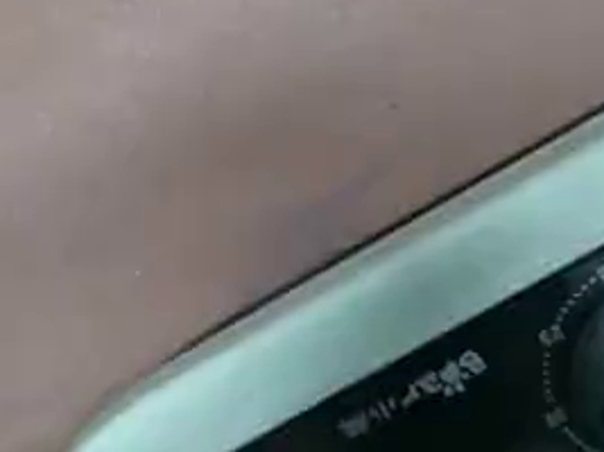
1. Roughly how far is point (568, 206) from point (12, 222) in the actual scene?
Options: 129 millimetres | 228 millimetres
129 millimetres
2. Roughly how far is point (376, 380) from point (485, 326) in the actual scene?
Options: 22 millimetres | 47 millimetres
22 millimetres
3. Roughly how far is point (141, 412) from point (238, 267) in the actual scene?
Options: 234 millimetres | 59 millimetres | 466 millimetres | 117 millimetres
59 millimetres
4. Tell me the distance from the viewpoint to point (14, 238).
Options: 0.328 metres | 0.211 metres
0.211 metres
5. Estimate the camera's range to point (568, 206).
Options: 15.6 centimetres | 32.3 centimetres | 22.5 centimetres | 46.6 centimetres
15.6 centimetres
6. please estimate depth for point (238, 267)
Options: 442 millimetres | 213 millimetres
213 millimetres
